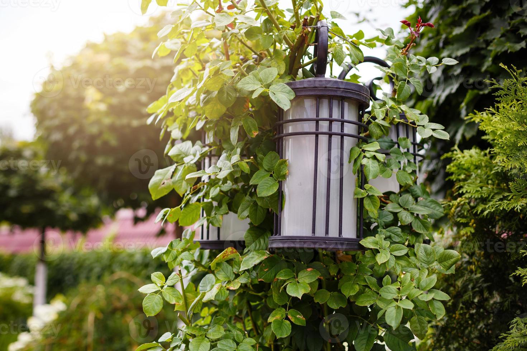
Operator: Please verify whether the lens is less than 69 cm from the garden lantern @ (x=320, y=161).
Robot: No
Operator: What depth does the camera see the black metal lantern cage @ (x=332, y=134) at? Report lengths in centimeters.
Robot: Approx. 103.6 cm
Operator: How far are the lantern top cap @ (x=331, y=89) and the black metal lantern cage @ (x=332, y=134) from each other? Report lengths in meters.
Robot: Approx. 0.082 m
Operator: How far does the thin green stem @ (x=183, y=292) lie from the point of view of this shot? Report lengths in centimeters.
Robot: Approx. 116.8 cm
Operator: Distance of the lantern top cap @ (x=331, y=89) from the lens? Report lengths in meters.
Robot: Approx. 1.040 m
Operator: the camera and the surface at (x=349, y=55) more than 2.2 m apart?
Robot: No
